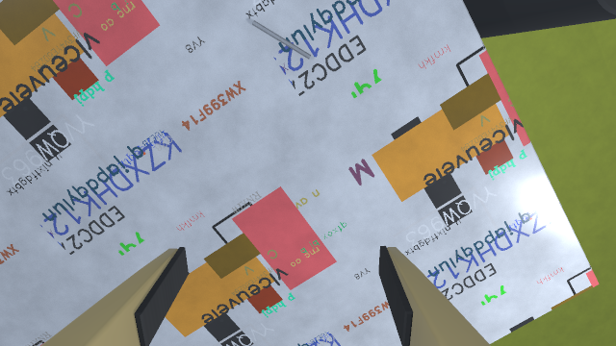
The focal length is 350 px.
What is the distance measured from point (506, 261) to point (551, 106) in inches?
46.99

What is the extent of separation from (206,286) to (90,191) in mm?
164

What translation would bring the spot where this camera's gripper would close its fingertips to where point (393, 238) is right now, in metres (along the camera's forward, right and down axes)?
(0.281, 0.108, 0.045)

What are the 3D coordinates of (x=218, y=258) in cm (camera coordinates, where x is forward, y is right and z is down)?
(40.6, -10.3, 9.8)

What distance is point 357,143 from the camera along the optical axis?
1.231 ft

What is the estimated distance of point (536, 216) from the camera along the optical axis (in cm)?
41.2

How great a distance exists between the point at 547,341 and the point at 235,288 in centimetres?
186.4

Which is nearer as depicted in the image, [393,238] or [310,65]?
[310,65]

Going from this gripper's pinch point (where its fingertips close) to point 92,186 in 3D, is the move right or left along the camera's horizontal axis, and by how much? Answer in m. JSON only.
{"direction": "left", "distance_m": 0.218}

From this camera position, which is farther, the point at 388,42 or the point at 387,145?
the point at 387,145

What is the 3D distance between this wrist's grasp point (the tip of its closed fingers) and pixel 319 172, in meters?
0.256

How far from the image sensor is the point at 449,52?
353 millimetres

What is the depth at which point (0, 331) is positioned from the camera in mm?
418

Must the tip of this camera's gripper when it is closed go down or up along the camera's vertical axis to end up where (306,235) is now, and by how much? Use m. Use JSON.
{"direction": "down", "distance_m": 0.040}

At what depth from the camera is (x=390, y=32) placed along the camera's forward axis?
0.345 meters

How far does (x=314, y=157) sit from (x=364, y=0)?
0.160m

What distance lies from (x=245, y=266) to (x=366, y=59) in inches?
10.41

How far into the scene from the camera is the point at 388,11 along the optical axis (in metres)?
0.339

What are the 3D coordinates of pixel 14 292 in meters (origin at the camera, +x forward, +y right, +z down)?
(0.405, -0.336, 0.137)

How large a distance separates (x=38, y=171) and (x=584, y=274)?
63.9cm

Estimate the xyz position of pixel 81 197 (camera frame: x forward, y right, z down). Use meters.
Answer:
(0.376, -0.241, 0.026)

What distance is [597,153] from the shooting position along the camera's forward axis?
1.405m

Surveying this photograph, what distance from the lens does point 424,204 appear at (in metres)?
0.400

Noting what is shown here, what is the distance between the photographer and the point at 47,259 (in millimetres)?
395

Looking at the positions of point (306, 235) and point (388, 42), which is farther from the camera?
point (306, 235)
